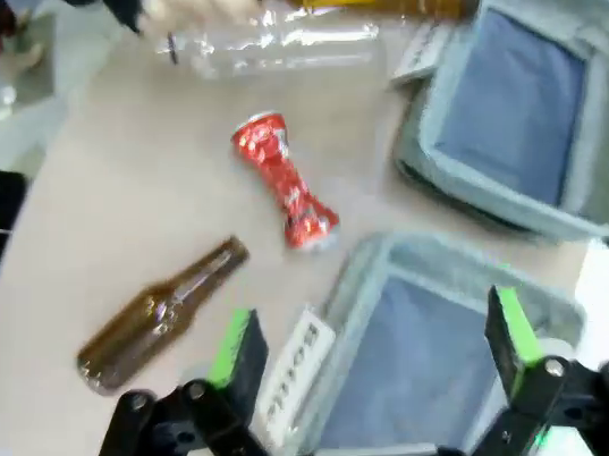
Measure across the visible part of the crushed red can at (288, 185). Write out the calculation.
Real size ~ 12.5 cm
Edge pixels: (251, 118), (322, 247)
Size in the image = sqrt((322 - 251)**2 + (247 - 118)**2) = 147 px
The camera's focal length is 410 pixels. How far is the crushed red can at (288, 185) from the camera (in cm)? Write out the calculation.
Distance from the camera = focal length * real size / size in the image = 410 * 12.5 / 147 = 34.9 cm
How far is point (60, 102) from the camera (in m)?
1.144
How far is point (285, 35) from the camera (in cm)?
40.7
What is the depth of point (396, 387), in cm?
37.4
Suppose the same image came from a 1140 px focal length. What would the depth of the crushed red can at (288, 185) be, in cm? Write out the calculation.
Distance from the camera = focal length * real size / size in the image = 1140 * 12.5 / 147 = 96.9 cm
